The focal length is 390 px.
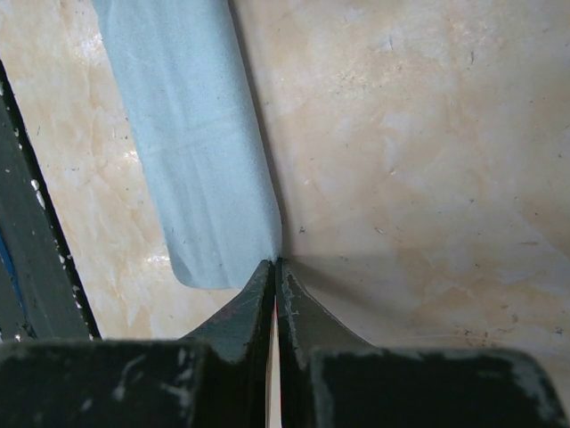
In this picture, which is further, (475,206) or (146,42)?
(146,42)

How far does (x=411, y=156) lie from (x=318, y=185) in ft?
0.11

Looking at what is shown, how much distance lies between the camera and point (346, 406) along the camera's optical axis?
30 mm

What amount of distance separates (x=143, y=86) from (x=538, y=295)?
162 millimetres

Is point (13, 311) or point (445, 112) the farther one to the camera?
point (13, 311)

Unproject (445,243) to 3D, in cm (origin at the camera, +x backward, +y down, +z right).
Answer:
(-11.9, 0.9, 5.0)

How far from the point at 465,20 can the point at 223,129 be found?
8.6cm

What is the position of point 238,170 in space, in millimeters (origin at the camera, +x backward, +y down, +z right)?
(-148, -17, -18)

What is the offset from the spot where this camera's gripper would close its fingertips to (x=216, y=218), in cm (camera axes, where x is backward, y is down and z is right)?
(-1.3, -2.0, -2.5)

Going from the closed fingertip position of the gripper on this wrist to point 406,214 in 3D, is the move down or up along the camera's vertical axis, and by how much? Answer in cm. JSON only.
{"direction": "up", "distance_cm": 2.1}

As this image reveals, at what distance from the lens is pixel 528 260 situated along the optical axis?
0.11 m

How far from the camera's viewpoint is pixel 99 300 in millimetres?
224

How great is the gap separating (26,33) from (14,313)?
0.19 meters

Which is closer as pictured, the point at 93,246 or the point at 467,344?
the point at 467,344

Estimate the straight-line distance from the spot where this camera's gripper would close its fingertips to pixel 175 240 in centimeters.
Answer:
5.5

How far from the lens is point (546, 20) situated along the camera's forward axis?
93 millimetres

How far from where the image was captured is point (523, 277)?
111 mm

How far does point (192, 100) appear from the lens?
15.0 cm

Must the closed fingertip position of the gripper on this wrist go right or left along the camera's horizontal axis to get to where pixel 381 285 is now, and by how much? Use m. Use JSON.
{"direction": "right", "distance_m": 0.037}

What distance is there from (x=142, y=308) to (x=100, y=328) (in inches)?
1.92

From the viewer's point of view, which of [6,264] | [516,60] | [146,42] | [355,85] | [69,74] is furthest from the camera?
[6,264]

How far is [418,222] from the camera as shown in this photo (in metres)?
0.12

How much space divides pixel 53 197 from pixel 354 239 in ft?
0.58

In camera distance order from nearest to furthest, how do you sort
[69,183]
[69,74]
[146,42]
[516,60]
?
1. [516,60]
2. [146,42]
3. [69,74]
4. [69,183]

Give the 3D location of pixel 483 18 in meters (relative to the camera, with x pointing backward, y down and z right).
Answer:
(-0.099, -0.051, 0.051)

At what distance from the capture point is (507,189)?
0.350 feet

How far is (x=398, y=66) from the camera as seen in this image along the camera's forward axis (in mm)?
112
